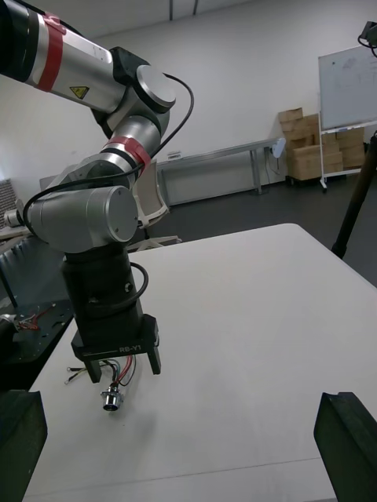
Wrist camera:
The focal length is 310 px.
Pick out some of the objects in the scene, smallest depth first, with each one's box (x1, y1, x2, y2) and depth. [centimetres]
1. metal connector with wires: [64, 355, 137, 412]; 48.3 cm
2. black tripod: [331, 131, 377, 259]; 101.1 cm
3. office chair: [127, 161, 181, 251]; 303.3 cm
4. whiteboard: [319, 46, 377, 130]; 399.7 cm
5. cardboard box: [336, 127, 364, 142]; 448.3 cm
6. cardboard box: [321, 133, 337, 144]; 451.4 cm
7. cardboard box: [338, 137, 364, 150]; 453.5 cm
8. cardboard box: [341, 144, 365, 158]; 456.9 cm
9. cardboard box: [292, 143, 339, 158]; 457.3 cm
10. cardboard box: [343, 154, 364, 169]; 462.8 cm
11. cardboard box: [304, 114, 319, 128]; 468.2 cm
12. cardboard box: [280, 118, 306, 133]; 474.3 cm
13. cardboard box: [278, 108, 303, 123]; 474.9 cm
14. cardboard box: [284, 127, 312, 141]; 478.5 cm
15. cardboard box: [286, 135, 314, 151]; 482.8 cm
16. long grey table: [158, 138, 278, 206]; 492.2 cm

